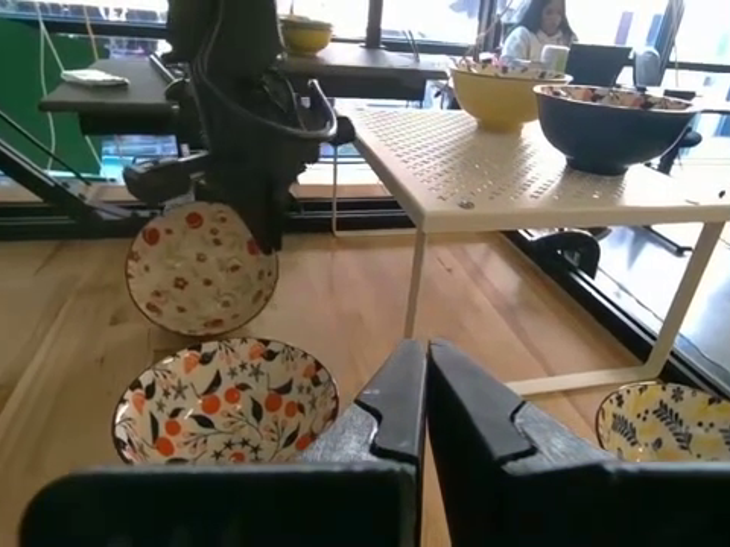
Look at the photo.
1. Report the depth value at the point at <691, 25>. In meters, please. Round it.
3.32 meters
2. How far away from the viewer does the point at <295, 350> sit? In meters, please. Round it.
0.32 meters
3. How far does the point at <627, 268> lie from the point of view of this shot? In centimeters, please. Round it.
250 centimeters
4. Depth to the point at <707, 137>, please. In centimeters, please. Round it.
372 centimeters
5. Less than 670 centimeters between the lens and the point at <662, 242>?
Yes
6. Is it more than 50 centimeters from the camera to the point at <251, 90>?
No
